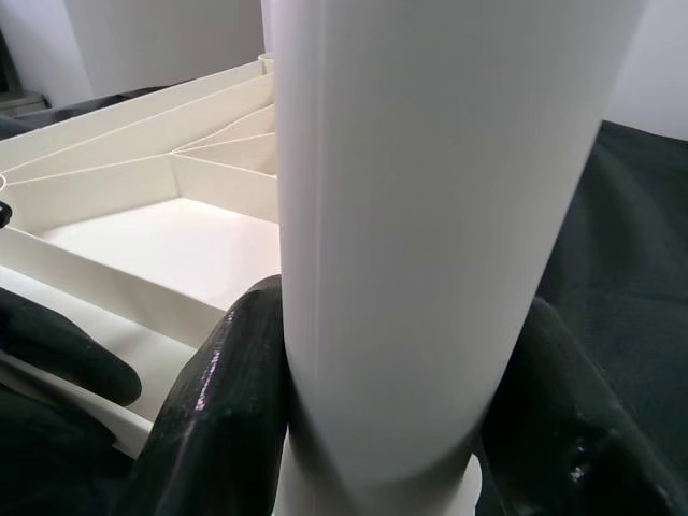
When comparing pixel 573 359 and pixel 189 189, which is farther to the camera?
pixel 189 189

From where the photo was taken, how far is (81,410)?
16.0 cm

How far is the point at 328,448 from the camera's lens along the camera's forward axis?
64 mm

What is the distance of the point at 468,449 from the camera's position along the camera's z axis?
6.8 cm

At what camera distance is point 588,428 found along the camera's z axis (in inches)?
2.14

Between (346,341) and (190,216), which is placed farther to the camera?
(190,216)

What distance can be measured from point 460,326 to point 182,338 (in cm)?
17.6

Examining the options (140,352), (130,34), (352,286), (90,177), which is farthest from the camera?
(130,34)

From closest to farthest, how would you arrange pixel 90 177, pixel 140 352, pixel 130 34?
pixel 140 352, pixel 90 177, pixel 130 34

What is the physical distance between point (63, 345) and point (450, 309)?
0.502ft

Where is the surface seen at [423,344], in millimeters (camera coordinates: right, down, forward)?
(10, 11, 54)

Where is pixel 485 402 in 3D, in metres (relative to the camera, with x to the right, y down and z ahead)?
(0.021, 0.022, 0.064)

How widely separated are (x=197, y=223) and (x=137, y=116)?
0.13m

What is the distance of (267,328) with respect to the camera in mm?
65

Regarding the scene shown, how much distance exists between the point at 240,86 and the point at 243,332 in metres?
0.40

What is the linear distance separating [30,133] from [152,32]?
2.193 ft

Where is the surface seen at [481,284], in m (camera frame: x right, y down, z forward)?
(0.017, 0.004, 0.052)

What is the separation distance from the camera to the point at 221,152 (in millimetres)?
312

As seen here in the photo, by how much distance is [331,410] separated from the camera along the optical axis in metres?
0.06

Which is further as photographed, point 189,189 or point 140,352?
point 189,189

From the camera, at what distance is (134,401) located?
0.539ft

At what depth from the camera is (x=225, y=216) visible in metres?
0.29

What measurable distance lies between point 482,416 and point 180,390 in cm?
4.4
